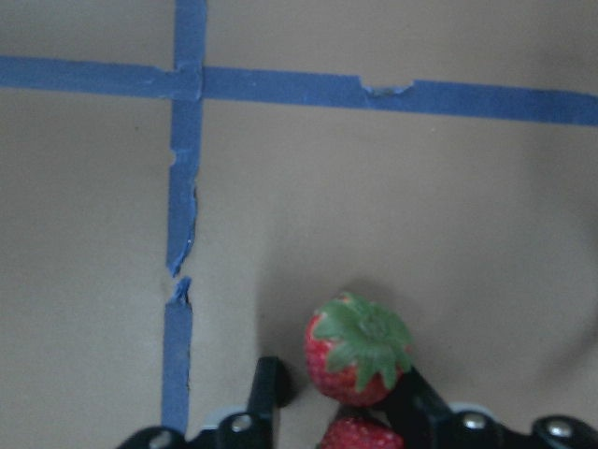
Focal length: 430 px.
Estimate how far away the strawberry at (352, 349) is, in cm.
12.3
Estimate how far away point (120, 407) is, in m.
0.153
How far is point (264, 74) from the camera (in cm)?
13.6
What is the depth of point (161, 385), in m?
0.151
